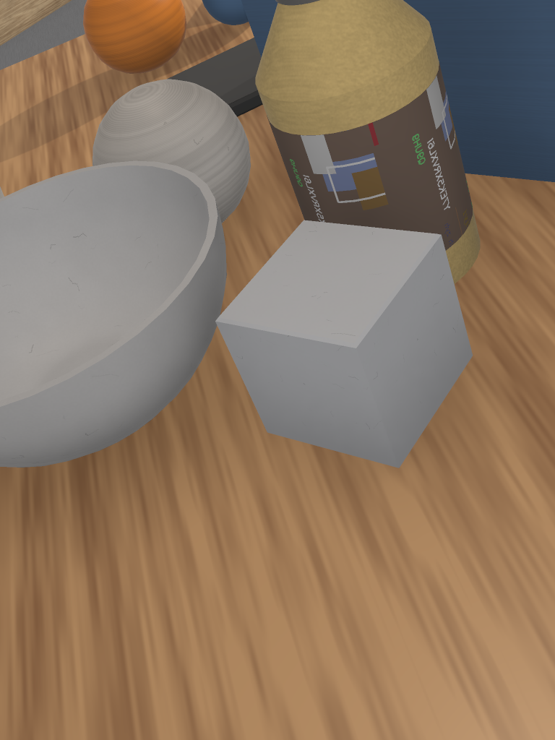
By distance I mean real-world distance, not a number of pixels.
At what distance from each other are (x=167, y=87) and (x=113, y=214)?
5.7 cm

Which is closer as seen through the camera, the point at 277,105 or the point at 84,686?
the point at 84,686

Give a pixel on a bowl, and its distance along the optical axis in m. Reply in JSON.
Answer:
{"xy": [95, 293], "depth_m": 0.400}

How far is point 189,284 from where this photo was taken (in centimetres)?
30.2

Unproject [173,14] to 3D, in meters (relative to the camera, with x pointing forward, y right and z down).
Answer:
(0.568, -0.060, -0.205)

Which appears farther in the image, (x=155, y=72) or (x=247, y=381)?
(x=155, y=72)

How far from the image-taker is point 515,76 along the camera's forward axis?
1.169 feet

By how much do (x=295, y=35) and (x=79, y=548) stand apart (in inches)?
6.85

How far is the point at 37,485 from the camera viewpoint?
0.344 metres

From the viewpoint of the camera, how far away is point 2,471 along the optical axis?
356 mm

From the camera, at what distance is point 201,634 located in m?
0.274

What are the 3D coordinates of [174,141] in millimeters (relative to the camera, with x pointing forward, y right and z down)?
(387, -40, -90)

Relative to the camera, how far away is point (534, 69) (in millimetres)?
350

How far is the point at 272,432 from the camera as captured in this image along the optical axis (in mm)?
323

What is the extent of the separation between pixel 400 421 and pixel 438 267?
0.154 feet

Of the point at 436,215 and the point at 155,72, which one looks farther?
the point at 155,72

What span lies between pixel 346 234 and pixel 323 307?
0.035 m

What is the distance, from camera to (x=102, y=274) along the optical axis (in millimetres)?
399
